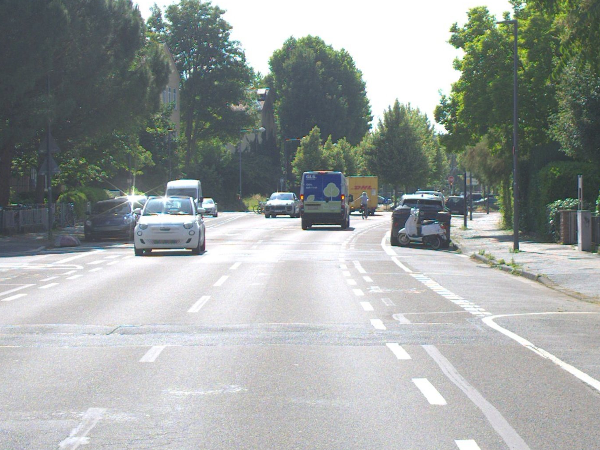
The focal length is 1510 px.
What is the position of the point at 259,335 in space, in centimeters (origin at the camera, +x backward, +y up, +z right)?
(-1609, -116, -43)

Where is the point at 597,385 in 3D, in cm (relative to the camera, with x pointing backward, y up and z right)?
(-1197, -126, 235)

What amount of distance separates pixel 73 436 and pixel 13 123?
4080 centimetres

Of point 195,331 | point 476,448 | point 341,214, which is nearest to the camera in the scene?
point 476,448

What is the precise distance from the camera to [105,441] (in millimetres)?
9130

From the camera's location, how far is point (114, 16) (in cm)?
5289

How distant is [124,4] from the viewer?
172ft

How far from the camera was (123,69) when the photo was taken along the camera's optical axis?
181ft

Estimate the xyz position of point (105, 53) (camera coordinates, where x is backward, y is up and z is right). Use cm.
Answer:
(-5323, 602, -687)

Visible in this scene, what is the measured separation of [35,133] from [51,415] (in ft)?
132

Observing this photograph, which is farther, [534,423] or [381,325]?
[381,325]

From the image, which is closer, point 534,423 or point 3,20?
point 534,423

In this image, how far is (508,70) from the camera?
52733 millimetres

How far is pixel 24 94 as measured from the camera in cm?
4903

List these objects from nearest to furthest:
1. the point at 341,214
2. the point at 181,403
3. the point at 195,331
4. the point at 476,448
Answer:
the point at 476,448
the point at 181,403
the point at 195,331
the point at 341,214

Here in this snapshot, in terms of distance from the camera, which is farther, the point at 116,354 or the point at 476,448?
the point at 116,354

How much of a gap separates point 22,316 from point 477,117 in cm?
3754

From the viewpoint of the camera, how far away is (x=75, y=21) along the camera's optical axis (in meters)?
48.7

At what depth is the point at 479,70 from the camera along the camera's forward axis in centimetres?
5353

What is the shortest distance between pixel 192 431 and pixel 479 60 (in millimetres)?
45201

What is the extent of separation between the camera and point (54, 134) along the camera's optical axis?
59.9 m

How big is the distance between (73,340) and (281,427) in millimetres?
6262

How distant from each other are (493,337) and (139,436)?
7379mm
